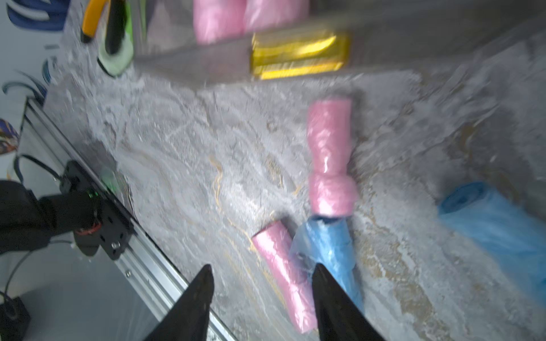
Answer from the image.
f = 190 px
In the image, the sideways direction away from the blue roll at (328, 247) for the gripper is left.
The gripper lines up with the pink roll at (283, 271) by moving to the right.
